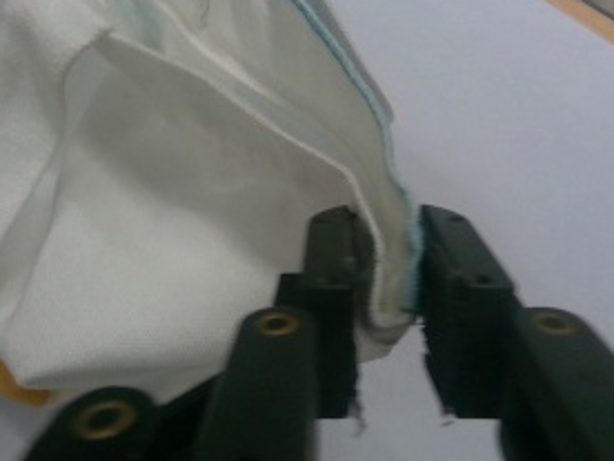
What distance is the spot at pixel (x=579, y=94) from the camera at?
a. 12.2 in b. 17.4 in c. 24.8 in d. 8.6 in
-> a.
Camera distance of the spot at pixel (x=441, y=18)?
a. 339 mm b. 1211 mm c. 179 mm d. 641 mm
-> a.
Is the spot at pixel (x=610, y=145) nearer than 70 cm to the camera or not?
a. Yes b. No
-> a.
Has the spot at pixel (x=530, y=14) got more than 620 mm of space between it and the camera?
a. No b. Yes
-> a.
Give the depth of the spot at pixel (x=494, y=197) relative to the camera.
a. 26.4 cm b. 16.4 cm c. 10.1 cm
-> a.
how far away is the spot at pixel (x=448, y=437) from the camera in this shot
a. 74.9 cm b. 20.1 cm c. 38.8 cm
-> b.
